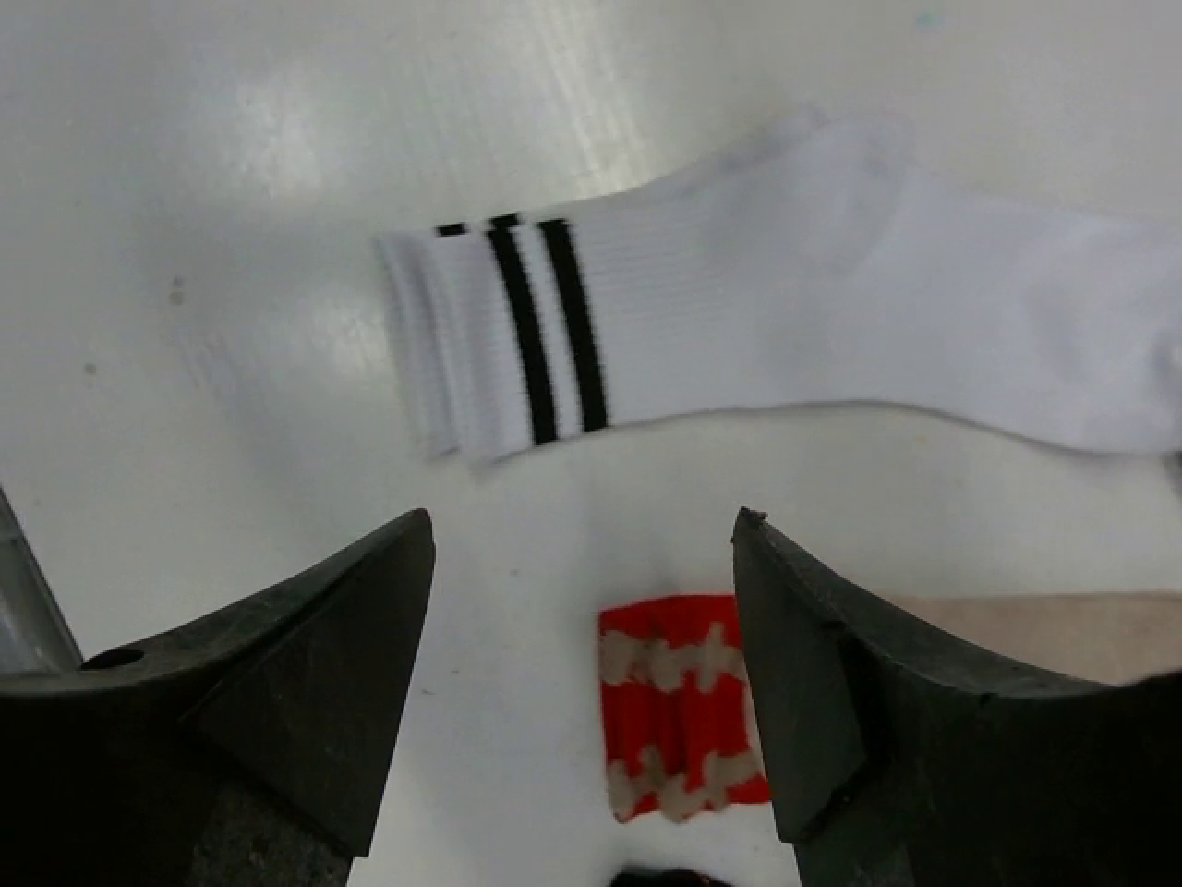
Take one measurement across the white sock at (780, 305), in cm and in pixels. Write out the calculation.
True size ~ 9.6 cm
Opposite edges: (778, 123), (782, 406)
Size in the image = sqrt((782 - 778)**2 + (406 - 123)**2) = 283 px
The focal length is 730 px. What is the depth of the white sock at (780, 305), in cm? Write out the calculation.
Distance = focal length * true size / size in the image = 730 * 9.6 / 283 = 24.8 cm
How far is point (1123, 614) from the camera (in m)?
0.268
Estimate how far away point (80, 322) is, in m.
0.244
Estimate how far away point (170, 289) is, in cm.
24.4
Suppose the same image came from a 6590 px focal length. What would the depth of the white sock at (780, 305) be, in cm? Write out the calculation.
Distance = focal length * true size / size in the image = 6590 * 9.6 / 283 = 223.5 cm
